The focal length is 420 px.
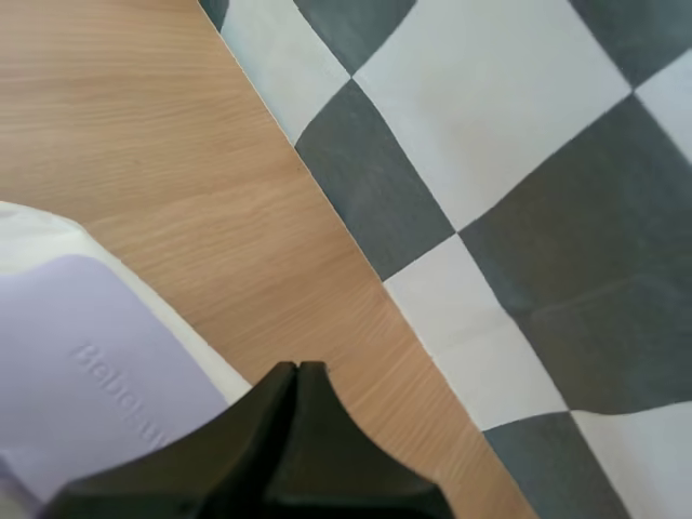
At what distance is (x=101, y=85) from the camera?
0.300 meters

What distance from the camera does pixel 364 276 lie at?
364mm

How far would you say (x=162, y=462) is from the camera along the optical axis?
61 mm

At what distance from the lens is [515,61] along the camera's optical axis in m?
0.244

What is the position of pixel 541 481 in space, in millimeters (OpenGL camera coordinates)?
(157, -178, -338)

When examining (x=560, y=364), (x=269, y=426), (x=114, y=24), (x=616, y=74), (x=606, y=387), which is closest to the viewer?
(x=269, y=426)

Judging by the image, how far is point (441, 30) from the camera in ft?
0.912

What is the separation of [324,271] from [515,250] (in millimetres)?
144

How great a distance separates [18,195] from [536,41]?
12.01 inches

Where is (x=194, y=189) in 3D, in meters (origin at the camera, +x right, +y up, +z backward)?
(-0.113, 0.054, -0.305)

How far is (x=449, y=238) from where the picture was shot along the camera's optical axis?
0.327 meters

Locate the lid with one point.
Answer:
(75, 369)

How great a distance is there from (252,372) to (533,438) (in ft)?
0.752

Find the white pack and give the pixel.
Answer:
(34, 233)

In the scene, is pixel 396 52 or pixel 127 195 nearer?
pixel 127 195

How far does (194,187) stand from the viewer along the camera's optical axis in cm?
30.5

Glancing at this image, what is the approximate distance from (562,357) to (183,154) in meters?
0.310

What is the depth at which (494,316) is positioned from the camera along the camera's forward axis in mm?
321

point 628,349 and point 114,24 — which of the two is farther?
point 114,24
